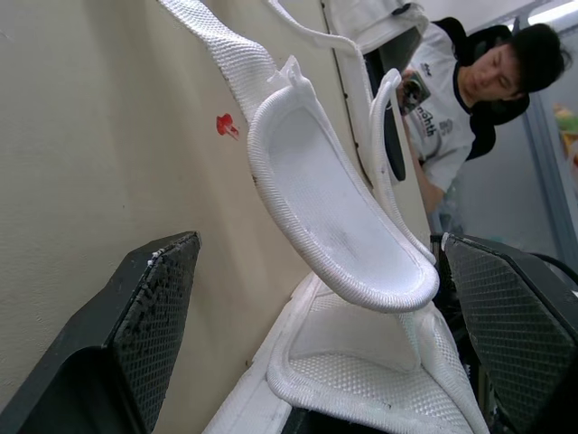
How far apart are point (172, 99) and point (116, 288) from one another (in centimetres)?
7.0

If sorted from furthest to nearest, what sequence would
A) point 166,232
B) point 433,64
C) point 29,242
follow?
point 433,64 → point 166,232 → point 29,242

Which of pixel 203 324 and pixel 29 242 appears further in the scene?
pixel 203 324

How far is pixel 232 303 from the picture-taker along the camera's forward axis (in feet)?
0.39

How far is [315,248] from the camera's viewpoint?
0.273 ft

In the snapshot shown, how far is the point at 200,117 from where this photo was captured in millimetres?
125

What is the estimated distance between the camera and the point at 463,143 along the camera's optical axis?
109.3 cm

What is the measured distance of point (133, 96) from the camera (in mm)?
101

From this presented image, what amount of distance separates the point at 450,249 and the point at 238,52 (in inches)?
3.13

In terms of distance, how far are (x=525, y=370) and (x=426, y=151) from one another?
108.5 cm

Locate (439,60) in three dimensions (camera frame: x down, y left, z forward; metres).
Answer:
(-0.469, -0.440, 1.037)

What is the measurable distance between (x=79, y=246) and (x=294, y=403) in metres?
0.07

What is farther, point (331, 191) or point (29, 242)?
point (331, 191)

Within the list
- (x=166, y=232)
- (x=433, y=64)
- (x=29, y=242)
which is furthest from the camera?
(x=433, y=64)

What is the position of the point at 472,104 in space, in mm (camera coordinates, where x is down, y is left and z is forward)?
(-363, -577, 1113)

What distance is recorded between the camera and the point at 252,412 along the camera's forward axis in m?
0.10

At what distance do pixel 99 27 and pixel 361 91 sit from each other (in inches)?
9.66

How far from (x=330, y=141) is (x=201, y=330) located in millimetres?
76

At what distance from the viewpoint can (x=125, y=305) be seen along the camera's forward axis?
2.47 inches

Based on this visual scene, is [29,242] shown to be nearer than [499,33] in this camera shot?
Yes

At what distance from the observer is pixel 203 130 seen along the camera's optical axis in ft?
0.41

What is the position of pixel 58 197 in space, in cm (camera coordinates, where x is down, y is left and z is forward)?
(-0.5, 5.1, 7.8)

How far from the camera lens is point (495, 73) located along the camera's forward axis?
39.62 inches
